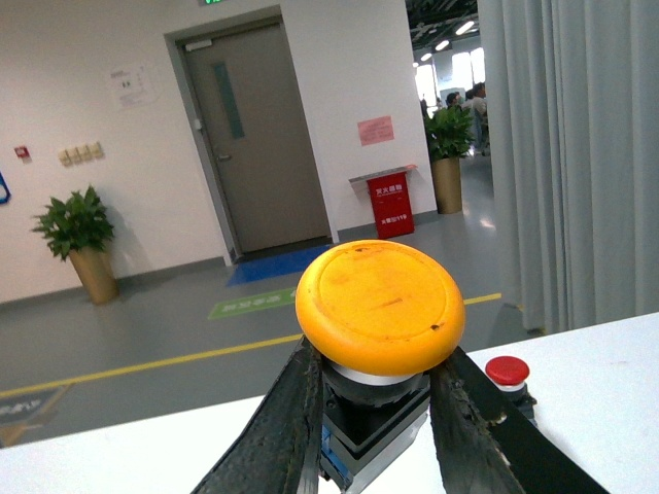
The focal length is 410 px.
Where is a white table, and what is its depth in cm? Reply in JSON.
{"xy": [576, 382], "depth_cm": 45.2}
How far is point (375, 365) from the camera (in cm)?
7.6
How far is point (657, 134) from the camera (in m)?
0.944
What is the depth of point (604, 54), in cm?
103.8
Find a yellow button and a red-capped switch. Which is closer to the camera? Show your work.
Yellow button: pixel (379, 305), depth: about 8.4 cm
Red-capped switch: pixel (509, 376), depth: about 37.0 cm
Depths: 8.4 < 37.0
Answer: yellow button
